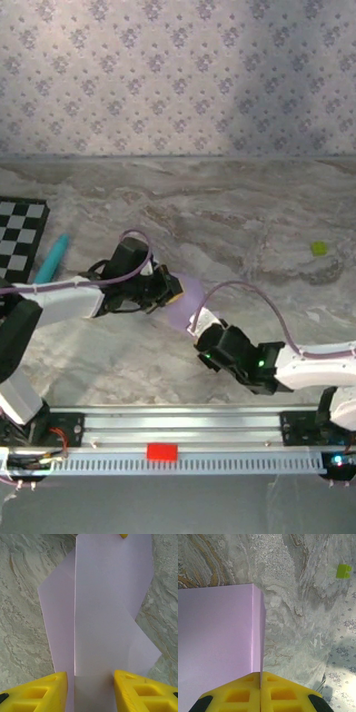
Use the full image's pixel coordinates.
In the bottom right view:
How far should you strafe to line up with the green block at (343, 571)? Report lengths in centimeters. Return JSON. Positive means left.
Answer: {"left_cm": -20.0}
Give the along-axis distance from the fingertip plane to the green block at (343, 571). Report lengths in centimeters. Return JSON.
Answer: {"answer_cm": 30.2}
